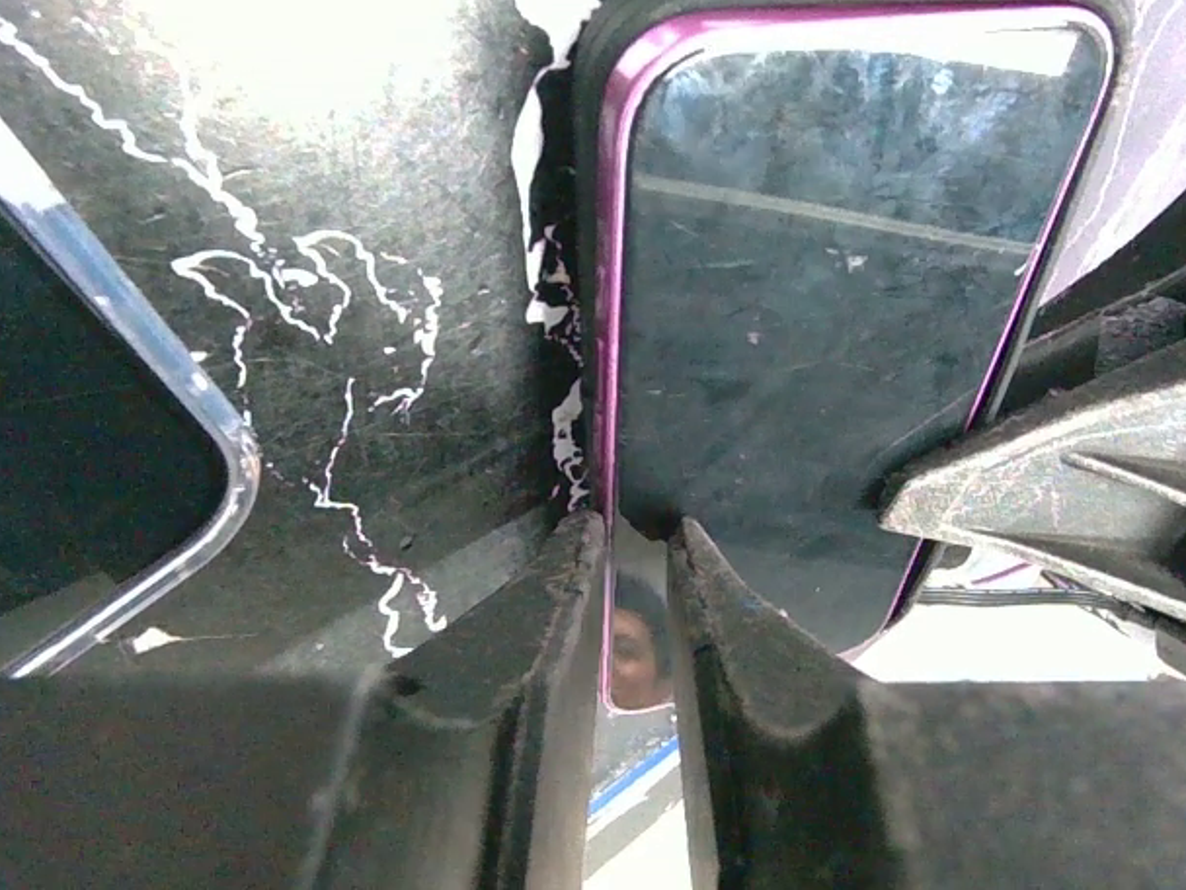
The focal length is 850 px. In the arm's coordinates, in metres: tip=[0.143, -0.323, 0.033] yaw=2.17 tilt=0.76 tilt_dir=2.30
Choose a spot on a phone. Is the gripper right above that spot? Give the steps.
Phone: at (841, 108)
Spot straight below the gripper: (572, 478)
Gap right in the picture ≈ 0.027 m
Gap up in the picture ≈ 0.073 m
Picture right, in the arm's axes = (cos(yaw), sin(yaw)) = (cos(2.17), sin(2.17)) = (-0.564, 0.826)
Picture up, in the arm's axes = (-sin(yaw), cos(yaw)) = (-0.826, -0.564)
Move = gap right * picture right + gap up * picture up = 0.027 * (-0.564, 0.826) + 0.073 * (-0.826, -0.564) = (-0.076, -0.019) m
Goal = tip + move = (0.143, -0.323) + (-0.076, -0.019) = (0.067, -0.342) m
Distance to move = sqrt((-0.076)^2 + (-0.019)^2) = 0.078 m
Lined up (within 0.02 m)? 0.078 >= 0.02, so no
